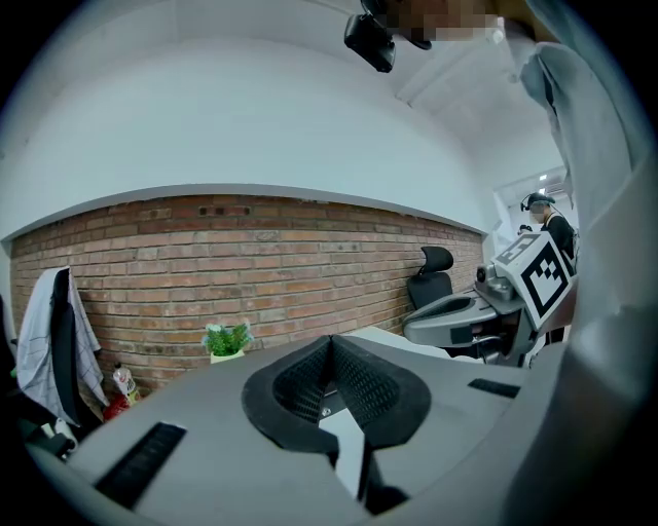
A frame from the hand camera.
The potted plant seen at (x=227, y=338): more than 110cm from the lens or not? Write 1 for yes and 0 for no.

0

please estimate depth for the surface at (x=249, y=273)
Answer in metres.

0.624m.

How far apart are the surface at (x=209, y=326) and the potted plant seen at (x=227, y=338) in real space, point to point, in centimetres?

8.6cm.

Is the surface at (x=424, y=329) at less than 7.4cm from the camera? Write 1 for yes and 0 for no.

0

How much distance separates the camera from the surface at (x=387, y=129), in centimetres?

91.0cm.

